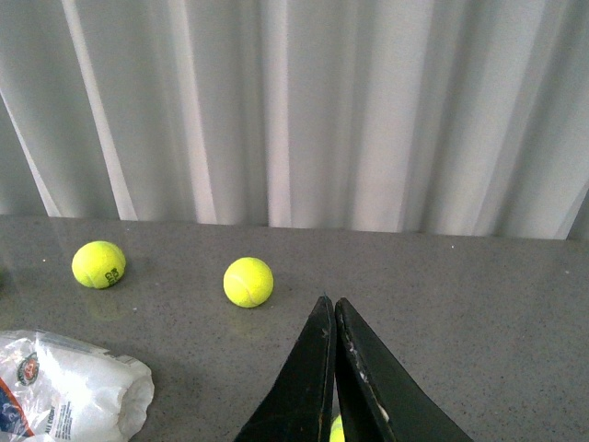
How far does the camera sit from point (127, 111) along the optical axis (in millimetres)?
594

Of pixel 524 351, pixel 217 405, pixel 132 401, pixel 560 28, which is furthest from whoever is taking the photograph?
pixel 560 28

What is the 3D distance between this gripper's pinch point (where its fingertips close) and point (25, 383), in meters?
0.346

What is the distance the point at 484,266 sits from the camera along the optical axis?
0.601 m

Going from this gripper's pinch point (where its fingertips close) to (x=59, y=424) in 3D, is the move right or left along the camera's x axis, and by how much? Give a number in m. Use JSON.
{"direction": "left", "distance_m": 0.204}

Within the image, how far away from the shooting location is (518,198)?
66.5 centimetres

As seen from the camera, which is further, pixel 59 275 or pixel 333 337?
pixel 59 275

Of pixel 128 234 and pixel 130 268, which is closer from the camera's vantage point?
pixel 130 268

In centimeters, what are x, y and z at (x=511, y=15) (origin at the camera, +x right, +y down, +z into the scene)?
(29.8, -29.0, 50.1)

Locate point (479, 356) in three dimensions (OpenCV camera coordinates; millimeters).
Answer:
(223, 158, 438)

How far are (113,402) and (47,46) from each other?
0.544 meters

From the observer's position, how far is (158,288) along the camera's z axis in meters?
0.537

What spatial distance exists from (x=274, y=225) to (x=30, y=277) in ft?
1.319

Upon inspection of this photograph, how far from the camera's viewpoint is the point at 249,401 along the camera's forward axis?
0.379 meters

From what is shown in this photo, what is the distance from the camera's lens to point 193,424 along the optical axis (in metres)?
0.357

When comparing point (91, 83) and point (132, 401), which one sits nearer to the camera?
point (132, 401)

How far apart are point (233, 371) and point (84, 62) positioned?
493 mm

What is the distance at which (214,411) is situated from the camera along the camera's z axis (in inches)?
14.54

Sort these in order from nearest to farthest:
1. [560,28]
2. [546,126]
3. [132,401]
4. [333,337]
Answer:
[333,337], [132,401], [560,28], [546,126]

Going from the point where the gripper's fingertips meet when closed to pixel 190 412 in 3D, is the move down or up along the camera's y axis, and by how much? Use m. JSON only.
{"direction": "down", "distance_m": 0.167}

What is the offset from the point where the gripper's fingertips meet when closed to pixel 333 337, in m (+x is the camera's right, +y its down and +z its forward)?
(0.001, 0.003, -0.017)

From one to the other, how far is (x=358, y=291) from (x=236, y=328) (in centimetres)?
18.4

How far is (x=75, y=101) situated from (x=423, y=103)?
57.1 centimetres

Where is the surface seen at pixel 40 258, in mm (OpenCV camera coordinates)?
(-421, 54, 600)

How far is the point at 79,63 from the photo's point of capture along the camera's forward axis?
0.552m

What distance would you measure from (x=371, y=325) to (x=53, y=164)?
607mm

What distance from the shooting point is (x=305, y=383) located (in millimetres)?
67
